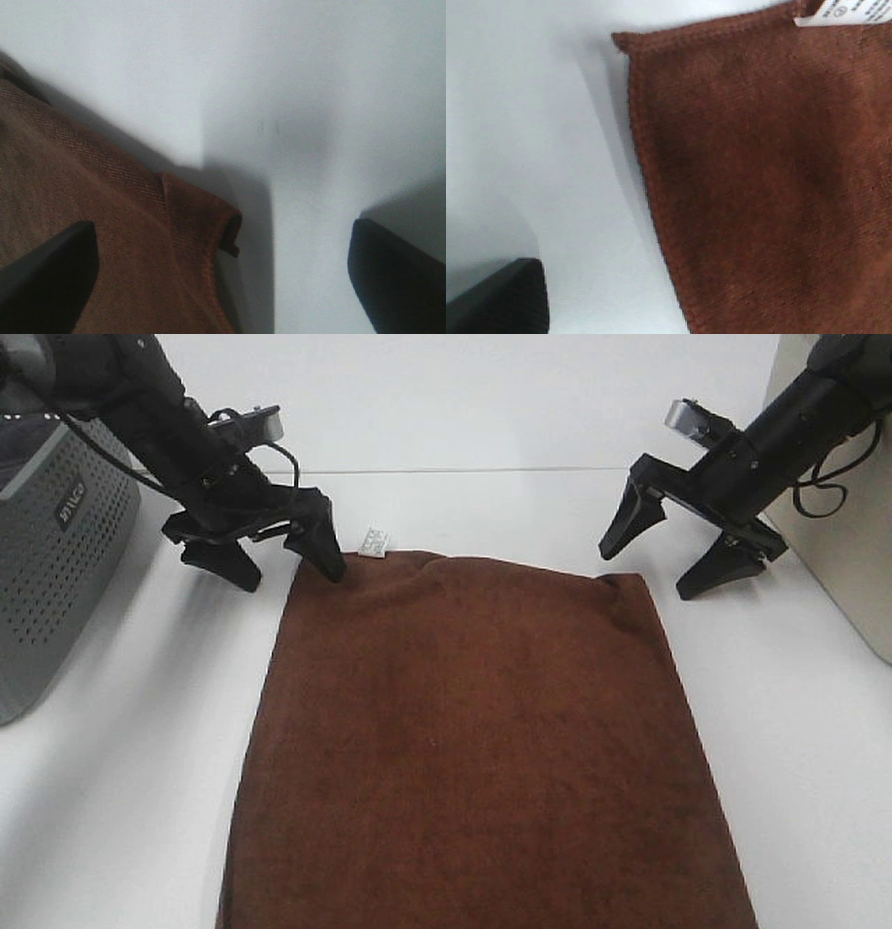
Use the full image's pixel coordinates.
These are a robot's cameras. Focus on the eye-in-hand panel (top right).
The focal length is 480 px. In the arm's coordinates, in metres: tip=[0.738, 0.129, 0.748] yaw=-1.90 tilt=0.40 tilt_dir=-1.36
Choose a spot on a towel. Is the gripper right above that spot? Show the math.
Towel: pixel (828, 197)
Spot straight below the gripper: (701, 262)
Error right in the image ~ 0.043 m
Error up in the image ~ 0.017 m
Image right, in the arm's axes = (cos(yaw), sin(yaw)) = (cos(-1.90), sin(-1.90)) = (-0.323, -0.946)
Image up, in the arm's axes = (-sin(yaw), cos(yaw)) = (0.946, -0.323)
Move = error right * image right + error up * image up = 0.043 * (-0.323, -0.946) + 0.017 * (0.946, -0.323) = (0.002, -0.046) m
New position = tip + move = (0.738, 0.129) + (0.002, -0.046) = (0.740, 0.083) m
Distance to move = sqrt(0.002**2 + (-0.046)**2) = 0.046 m
Lined up (within 0.02 m)? 0.046 >= 0.02, so no
